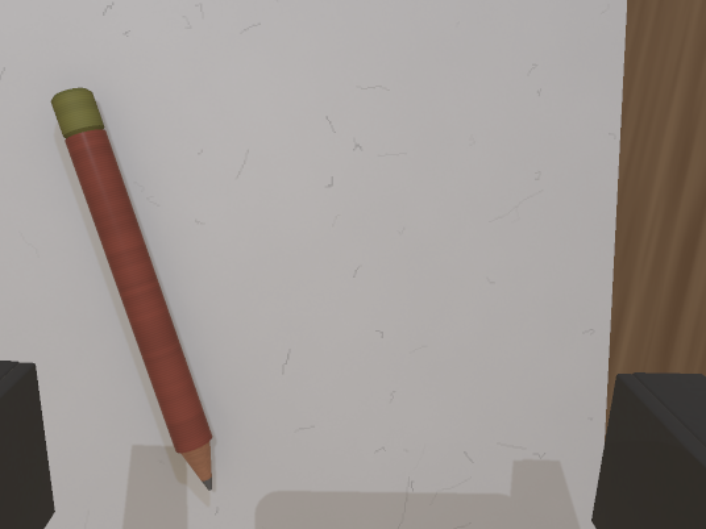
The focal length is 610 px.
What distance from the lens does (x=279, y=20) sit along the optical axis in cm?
16.0

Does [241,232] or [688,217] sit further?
[688,217]

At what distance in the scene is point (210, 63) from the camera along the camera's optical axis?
0.158 m

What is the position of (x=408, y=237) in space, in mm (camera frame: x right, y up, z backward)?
(15, 7, -171)

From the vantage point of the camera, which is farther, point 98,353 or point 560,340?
point 560,340

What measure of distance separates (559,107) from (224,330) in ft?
0.370

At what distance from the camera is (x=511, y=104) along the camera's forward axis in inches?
6.83

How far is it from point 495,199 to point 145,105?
0.098 m

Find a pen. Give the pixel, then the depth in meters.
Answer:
(135, 277), 0.148 meters

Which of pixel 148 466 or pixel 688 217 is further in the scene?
pixel 688 217

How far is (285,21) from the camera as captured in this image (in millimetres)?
160

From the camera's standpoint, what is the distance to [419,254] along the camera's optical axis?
0.563ft

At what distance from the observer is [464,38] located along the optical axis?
6.68 inches

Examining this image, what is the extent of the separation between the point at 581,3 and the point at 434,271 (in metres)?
0.087

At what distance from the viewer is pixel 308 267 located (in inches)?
6.54

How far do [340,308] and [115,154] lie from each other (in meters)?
0.071

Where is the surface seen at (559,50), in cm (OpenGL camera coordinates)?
(5.8, 6.0, -17.5)

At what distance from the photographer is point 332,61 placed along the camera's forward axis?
16.3 centimetres
